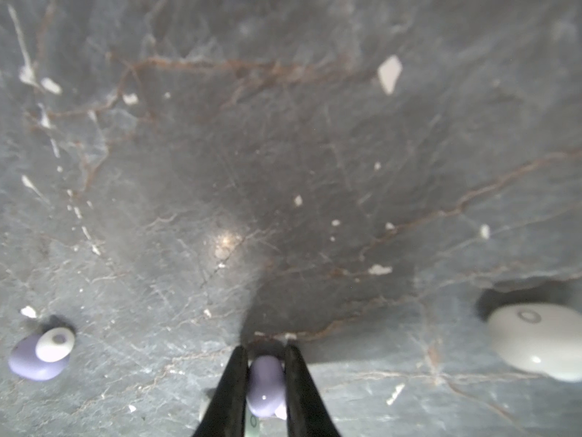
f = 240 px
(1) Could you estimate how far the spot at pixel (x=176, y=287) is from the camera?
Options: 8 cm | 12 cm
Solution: 8 cm
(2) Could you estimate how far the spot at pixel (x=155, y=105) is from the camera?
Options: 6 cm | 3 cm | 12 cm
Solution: 6 cm
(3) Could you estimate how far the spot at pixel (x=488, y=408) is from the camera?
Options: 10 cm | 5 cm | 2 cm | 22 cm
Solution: 10 cm
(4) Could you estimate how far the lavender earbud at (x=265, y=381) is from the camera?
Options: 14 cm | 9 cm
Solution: 9 cm
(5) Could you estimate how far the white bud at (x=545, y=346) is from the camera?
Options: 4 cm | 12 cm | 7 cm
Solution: 7 cm
